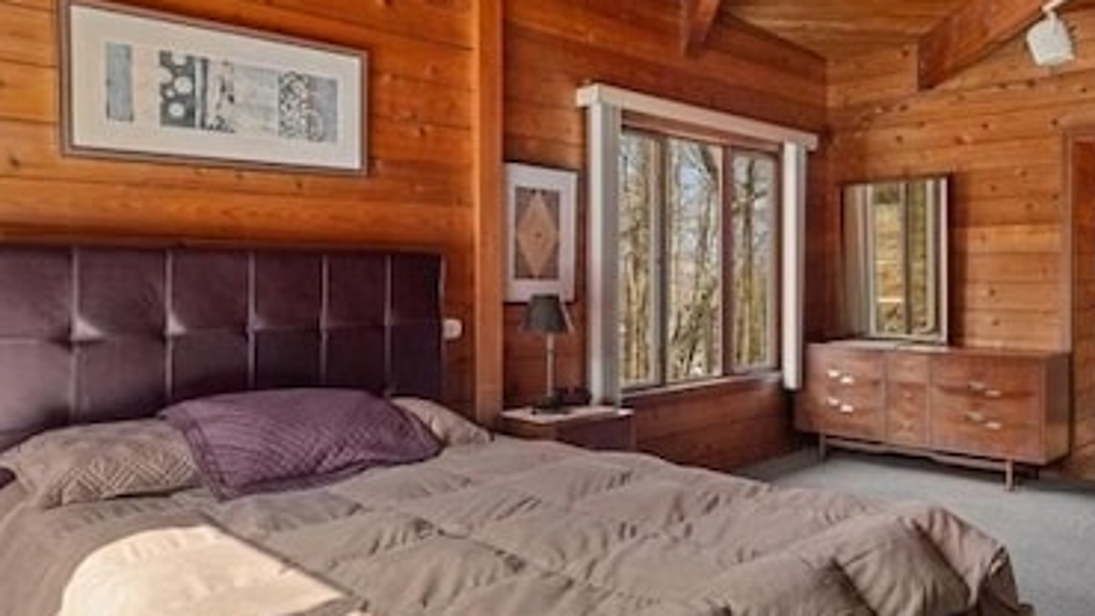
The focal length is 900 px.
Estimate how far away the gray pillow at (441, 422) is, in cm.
310.6
